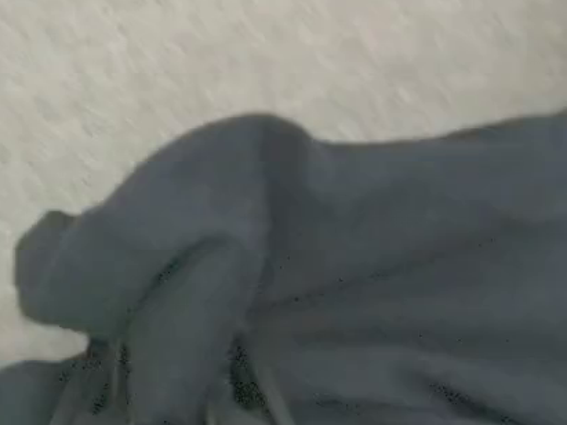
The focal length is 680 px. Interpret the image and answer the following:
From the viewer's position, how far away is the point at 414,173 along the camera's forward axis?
0.13m

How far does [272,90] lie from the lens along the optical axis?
170 mm

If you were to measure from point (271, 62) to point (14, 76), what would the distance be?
68 mm

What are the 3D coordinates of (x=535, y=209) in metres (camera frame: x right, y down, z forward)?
(0.047, 0.000, 0.142)

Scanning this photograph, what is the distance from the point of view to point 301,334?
131 mm

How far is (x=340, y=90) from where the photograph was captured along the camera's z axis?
6.67 inches

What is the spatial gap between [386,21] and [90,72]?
74mm

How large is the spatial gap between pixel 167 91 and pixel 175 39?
0.01m

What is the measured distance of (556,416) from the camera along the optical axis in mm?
130

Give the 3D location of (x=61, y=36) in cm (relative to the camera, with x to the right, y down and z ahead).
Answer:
(-6.0, -4.8, 18.1)

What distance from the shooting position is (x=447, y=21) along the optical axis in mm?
175

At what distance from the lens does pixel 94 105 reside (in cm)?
17.2

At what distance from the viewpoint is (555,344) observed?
134 millimetres

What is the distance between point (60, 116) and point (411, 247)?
94 millimetres

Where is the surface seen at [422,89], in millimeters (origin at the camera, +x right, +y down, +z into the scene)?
(31, -28, 168)

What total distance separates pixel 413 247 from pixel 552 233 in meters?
0.03

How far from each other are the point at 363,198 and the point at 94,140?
7.4 centimetres

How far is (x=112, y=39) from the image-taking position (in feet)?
0.59
